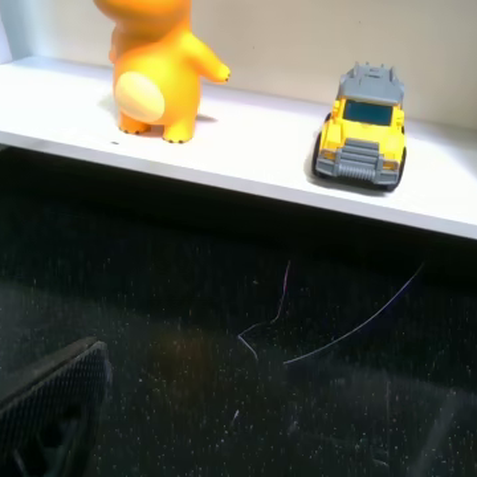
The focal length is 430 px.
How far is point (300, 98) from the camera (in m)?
0.46
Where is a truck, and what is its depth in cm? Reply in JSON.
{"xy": [367, 129], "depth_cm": 28.5}
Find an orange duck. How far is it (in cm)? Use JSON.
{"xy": [157, 66], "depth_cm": 30.4}
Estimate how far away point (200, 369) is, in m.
0.28
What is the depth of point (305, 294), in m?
0.35
